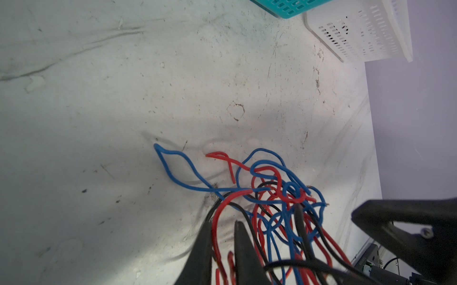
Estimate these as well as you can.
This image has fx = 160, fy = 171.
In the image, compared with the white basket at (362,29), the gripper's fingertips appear lower.
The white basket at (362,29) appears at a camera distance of 26.3 centimeters.
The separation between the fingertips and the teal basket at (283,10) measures 26.0 centimeters.
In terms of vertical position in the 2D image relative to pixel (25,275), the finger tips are further up.
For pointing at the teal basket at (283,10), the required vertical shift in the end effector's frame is up.
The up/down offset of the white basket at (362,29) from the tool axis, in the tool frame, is 12.3 centimeters up.
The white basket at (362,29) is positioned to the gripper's right.
